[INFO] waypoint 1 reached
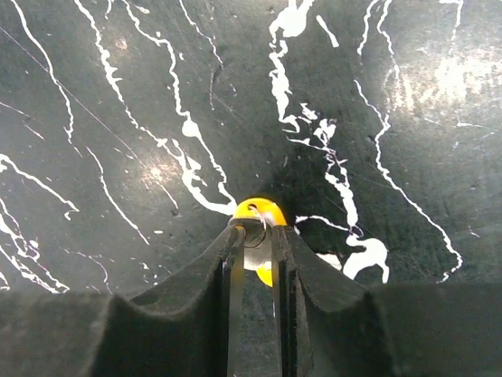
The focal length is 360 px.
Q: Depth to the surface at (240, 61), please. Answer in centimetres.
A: 12.6 centimeters
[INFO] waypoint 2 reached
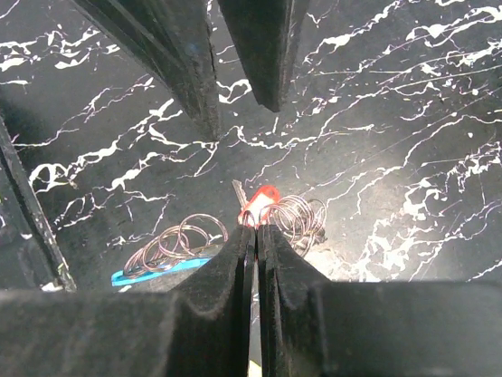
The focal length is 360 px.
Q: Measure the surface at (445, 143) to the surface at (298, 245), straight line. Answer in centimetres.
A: 18.5 centimeters
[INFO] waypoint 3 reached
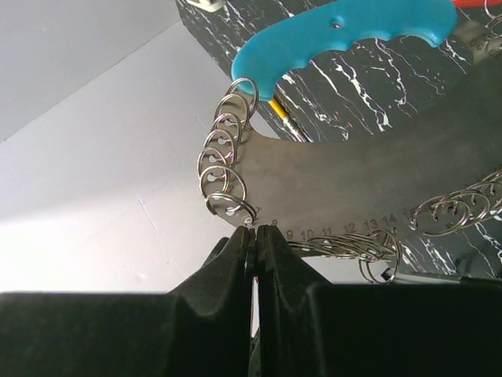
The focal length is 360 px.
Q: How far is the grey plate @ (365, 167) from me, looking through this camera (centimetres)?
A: 16.4 centimeters
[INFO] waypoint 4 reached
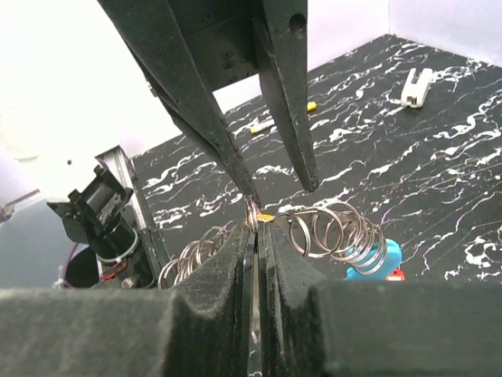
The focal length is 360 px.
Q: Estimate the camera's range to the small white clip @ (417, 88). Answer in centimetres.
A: 62.5 centimeters
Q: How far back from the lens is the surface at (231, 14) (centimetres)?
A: 15.6 centimeters
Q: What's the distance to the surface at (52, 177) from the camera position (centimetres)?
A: 42.9 centimeters
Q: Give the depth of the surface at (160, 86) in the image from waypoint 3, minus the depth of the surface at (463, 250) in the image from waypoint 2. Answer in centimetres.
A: 47.4 centimeters
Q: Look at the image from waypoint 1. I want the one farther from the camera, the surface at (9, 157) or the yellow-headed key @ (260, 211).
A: the surface at (9, 157)
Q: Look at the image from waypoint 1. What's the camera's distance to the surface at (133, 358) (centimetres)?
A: 3.7 centimeters
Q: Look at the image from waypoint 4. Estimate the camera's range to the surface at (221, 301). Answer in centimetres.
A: 6.8 centimeters
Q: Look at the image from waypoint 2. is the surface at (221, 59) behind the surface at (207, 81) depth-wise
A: yes
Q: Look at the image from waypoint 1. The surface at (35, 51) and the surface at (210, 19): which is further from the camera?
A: the surface at (35, 51)
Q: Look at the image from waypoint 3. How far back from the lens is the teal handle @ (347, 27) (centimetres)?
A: 15.1 centimeters
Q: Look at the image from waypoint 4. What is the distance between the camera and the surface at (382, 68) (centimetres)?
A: 76.4 centimeters
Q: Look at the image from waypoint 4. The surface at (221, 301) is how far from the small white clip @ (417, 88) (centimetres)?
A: 66.7 centimeters
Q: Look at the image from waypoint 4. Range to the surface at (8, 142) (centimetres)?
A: 39.9 centimeters
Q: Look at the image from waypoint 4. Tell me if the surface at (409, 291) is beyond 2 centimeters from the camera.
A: yes
